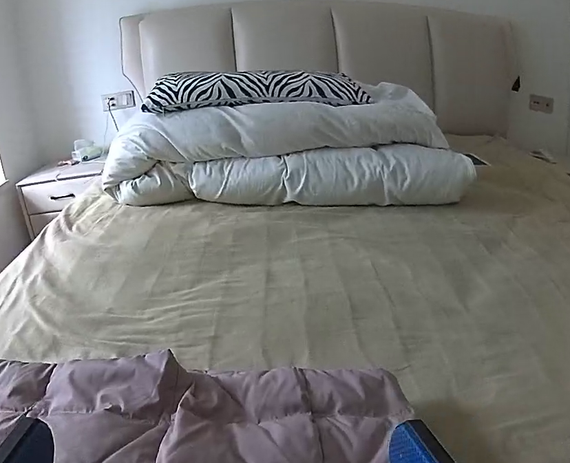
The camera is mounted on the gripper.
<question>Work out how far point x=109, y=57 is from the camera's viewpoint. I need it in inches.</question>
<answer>71.0</answer>
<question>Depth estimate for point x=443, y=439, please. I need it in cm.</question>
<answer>40.1</answer>
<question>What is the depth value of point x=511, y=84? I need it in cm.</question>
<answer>185.8</answer>
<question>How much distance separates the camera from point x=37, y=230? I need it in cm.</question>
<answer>172.8</answer>
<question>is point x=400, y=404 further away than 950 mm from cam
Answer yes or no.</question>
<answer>No</answer>
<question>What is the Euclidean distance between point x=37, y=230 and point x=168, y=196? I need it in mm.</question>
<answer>1079</answer>
